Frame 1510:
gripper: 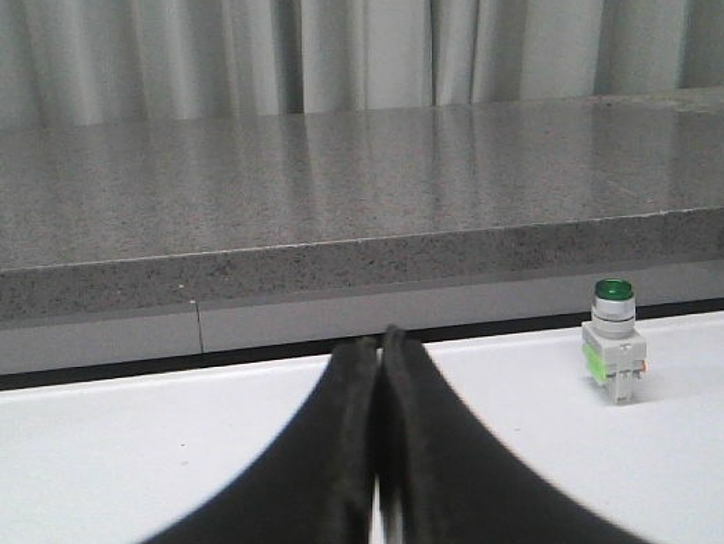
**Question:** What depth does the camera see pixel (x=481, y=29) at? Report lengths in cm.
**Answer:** The camera is 109.4 centimeters from pixel (x=481, y=29).

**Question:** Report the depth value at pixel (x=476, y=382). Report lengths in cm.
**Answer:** I'd say 50.2 centimeters.

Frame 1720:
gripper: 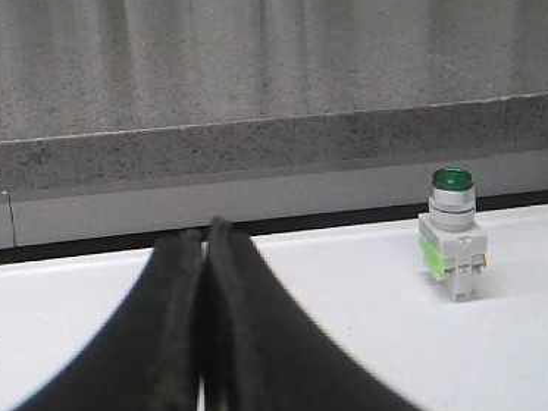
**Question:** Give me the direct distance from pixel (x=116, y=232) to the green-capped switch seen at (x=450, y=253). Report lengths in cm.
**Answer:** Around 24.1 centimeters.

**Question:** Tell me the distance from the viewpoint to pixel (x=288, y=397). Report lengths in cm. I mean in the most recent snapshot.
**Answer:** Roughly 7.3 centimeters from the viewpoint.

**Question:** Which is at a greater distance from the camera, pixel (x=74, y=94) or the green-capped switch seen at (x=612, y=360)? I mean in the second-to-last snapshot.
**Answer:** The farther one is pixel (x=74, y=94).

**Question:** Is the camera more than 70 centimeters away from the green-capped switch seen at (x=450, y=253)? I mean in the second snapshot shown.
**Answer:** nope

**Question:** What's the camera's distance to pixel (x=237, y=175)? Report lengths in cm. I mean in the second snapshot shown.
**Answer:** About 54.1 centimeters from the camera.

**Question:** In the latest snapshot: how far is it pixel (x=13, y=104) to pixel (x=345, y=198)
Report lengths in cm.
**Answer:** The distance is about 27.5 centimeters.

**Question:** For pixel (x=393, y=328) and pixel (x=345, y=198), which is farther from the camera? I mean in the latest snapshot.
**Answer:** Pixel (x=345, y=198) is deeper.

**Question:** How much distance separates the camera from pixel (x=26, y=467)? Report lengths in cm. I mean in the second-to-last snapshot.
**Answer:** About 44.1 centimeters.

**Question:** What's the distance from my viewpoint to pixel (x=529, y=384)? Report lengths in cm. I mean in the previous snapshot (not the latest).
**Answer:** The camera is 49.6 centimeters from pixel (x=529, y=384).

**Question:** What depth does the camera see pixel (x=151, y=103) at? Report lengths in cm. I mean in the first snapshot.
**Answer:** The depth is 110.4 centimeters.

